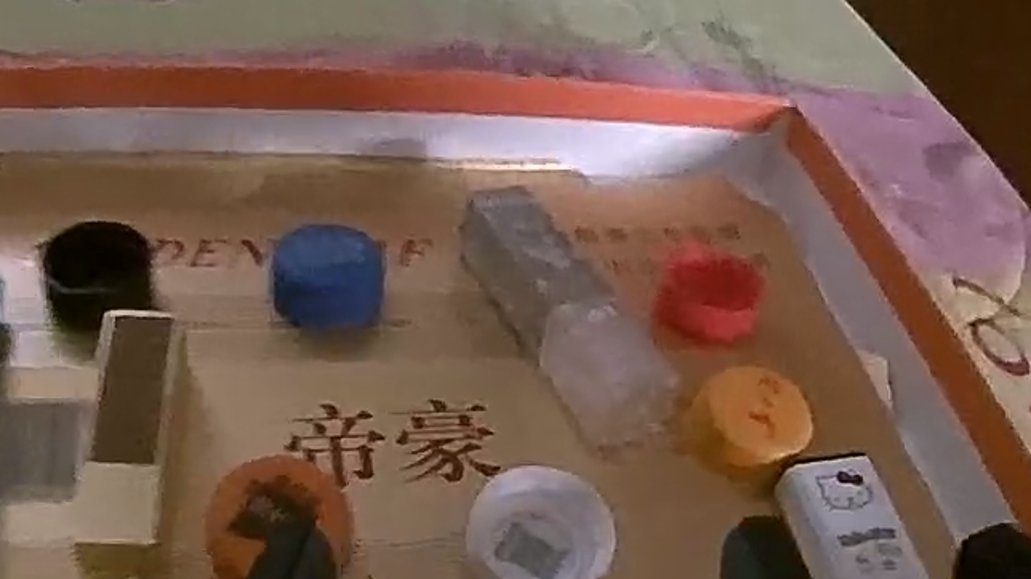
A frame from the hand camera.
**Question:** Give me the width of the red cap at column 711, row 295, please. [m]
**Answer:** 0.029 m

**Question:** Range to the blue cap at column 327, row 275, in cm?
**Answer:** 24.1 cm

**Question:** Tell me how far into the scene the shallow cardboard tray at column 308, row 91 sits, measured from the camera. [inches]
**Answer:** 11.0 in

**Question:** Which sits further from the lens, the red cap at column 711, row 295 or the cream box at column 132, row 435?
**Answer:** The red cap

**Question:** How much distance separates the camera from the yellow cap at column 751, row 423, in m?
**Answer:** 0.238 m

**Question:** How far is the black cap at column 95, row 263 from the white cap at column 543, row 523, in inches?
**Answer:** 5.1 in

